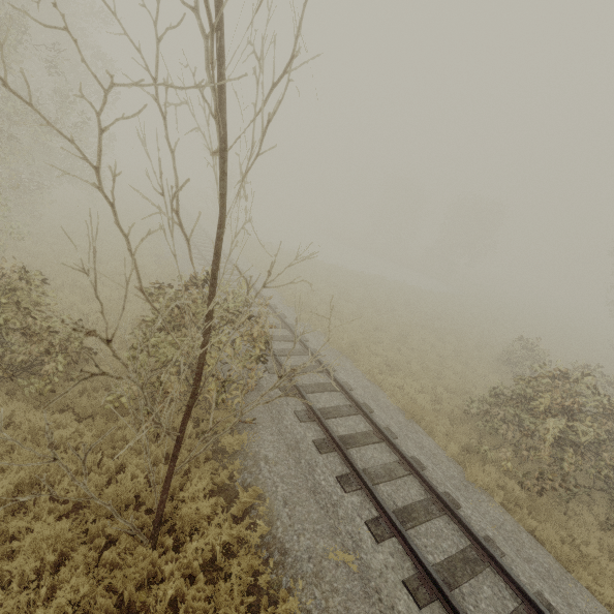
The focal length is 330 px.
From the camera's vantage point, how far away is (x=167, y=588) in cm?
453

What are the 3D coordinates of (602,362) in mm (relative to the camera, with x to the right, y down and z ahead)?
(23234, 4349, 25797)

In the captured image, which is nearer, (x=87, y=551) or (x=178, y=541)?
(x=87, y=551)

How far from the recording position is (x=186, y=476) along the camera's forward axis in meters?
6.35

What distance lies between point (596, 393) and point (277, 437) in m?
8.83

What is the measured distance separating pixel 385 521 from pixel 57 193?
96.5 feet

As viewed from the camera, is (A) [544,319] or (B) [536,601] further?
(A) [544,319]

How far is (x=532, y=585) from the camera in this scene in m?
5.93

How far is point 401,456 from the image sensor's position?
7.99 metres

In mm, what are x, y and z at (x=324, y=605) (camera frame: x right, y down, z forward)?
(258, 4437, 4865)

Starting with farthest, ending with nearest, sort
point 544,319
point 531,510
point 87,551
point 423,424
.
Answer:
point 544,319 → point 423,424 → point 531,510 → point 87,551

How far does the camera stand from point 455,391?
513 inches

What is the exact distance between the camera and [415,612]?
497cm

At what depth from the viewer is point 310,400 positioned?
884 cm

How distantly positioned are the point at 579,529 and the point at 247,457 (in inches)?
331

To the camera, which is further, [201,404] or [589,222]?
[589,222]

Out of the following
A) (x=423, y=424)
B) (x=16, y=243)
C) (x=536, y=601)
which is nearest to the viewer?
(x=536, y=601)

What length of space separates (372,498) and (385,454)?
5.24ft

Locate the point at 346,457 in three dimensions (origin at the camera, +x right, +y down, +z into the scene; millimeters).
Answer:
(894, 3353, 7327)

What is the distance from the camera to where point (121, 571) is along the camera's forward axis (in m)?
4.91
